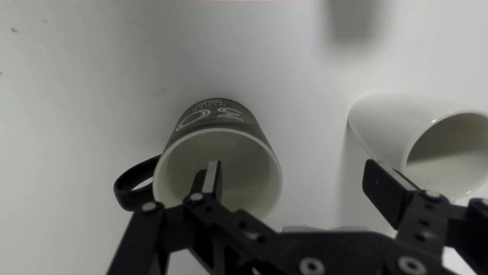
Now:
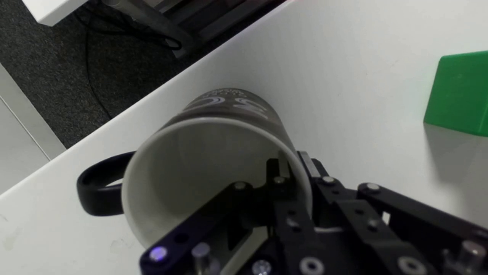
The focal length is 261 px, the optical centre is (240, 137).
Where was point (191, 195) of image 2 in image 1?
out of view
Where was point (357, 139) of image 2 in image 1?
out of view
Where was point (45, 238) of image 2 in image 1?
out of view
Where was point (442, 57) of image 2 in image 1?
out of view
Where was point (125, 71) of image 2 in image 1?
out of view
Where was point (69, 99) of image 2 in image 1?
out of view
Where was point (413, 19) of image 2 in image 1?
out of view
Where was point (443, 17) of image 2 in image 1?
out of view
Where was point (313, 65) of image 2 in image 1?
out of view
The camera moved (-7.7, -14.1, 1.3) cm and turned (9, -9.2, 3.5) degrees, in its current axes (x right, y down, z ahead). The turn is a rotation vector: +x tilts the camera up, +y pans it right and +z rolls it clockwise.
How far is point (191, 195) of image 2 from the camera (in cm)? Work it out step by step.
Match in image 1: out of view, so can't triangulate
Depth by eye ≈ 19.3 cm
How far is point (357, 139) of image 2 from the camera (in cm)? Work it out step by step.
Match in image 1: out of view, so can't triangulate
Depth by eye ≈ 20.8 cm
